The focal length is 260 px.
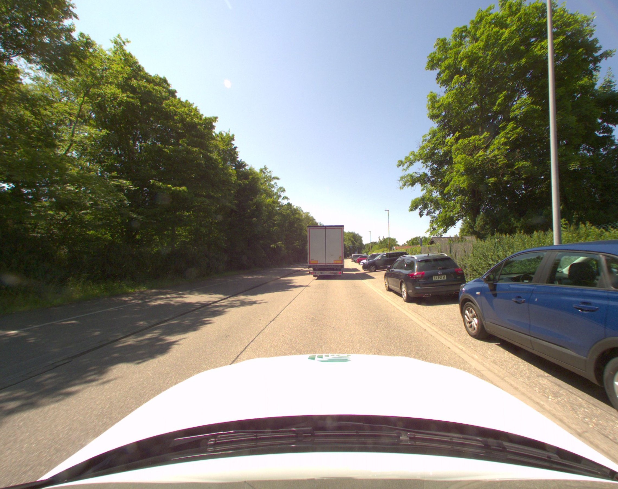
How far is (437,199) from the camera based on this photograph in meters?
18.5

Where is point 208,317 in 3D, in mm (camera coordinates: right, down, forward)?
(-2811, 2025, 7540)

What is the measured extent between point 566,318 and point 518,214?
1289 cm

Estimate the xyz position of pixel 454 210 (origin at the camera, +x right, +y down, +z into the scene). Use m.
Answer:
(8.64, -2.01, 15.23)

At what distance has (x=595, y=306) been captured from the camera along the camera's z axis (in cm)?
226

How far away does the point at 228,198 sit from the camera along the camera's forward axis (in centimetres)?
2265

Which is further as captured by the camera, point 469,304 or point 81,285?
point 81,285

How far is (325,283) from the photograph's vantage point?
15335 millimetres

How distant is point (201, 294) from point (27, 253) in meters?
6.49

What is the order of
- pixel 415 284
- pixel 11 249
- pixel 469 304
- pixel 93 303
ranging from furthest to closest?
pixel 11 249 > pixel 93 303 > pixel 415 284 > pixel 469 304

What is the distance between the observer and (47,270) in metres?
10.9

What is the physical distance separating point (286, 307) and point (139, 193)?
41.5ft

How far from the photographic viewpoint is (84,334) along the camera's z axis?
6145 millimetres

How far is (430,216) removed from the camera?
63.4 feet

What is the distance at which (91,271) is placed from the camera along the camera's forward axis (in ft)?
46.2

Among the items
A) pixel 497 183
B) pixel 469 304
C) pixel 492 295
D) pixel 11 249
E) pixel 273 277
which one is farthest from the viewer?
pixel 273 277

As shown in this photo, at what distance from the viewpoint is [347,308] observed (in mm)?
7664

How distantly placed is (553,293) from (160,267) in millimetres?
20286

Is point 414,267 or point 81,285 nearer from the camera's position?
point 414,267

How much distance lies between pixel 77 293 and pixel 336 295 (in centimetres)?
1038

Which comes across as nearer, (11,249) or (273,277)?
(11,249)

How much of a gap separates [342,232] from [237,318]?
12.1 meters

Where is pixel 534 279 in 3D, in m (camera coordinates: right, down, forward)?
(2.77, 0.43, 3.06)
